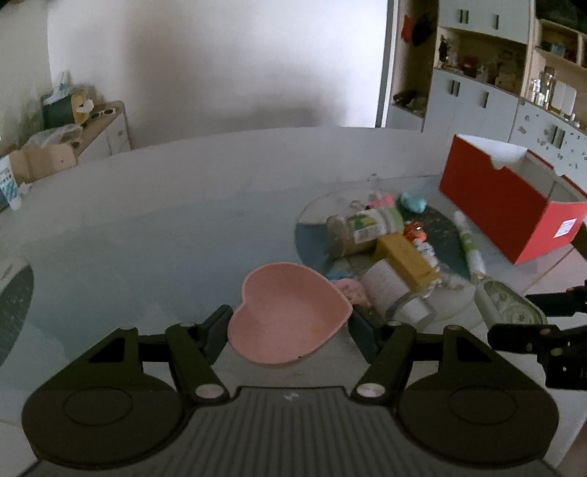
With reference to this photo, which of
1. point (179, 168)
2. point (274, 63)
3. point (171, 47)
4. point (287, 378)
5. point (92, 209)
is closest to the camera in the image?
point (287, 378)

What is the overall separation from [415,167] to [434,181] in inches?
2.38

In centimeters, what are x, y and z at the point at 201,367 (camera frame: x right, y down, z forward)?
(-2.7, 3.6, 6.9)

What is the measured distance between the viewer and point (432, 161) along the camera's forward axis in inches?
20.99

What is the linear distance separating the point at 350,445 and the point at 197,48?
1214 millimetres

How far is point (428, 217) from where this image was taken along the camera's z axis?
0.367 m

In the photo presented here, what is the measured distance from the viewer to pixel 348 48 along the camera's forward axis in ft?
3.573

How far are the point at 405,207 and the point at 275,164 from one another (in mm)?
235

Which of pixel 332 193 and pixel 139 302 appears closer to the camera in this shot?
pixel 139 302

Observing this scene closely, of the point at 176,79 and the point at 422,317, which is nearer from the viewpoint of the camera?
the point at 422,317

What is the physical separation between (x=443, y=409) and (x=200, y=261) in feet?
0.912

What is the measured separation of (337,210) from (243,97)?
955 millimetres

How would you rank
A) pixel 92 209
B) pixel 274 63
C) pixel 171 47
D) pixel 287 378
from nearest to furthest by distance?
1. pixel 287 378
2. pixel 92 209
3. pixel 171 47
4. pixel 274 63

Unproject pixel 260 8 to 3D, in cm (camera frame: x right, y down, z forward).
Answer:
(-13.9, -96.6, 81.3)

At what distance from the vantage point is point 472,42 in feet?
4.537

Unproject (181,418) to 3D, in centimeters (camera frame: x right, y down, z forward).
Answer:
(-2.5, 3.9, 4.7)

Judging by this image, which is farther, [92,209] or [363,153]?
[363,153]

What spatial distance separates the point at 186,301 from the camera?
0.805 ft

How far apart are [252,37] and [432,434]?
124.9 centimetres

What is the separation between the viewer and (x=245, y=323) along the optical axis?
0.411ft

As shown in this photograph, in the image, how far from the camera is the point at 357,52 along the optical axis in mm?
1118

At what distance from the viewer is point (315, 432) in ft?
0.150

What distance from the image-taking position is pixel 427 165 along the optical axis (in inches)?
20.29
